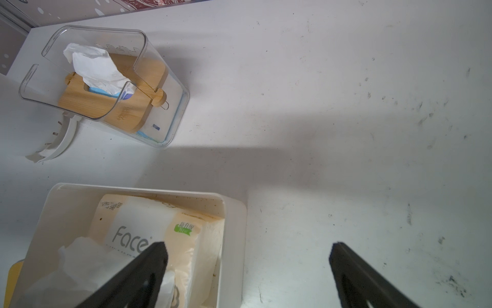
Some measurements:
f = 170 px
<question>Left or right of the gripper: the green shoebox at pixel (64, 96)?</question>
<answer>No green shoebox in view, so I can't say.</answer>
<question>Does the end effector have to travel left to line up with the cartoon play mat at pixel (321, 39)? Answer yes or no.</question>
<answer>No cartoon play mat in view, so I can't say.</answer>
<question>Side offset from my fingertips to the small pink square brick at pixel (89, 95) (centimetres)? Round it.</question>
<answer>This image doesn't seem to have a small pink square brick in it.</answer>
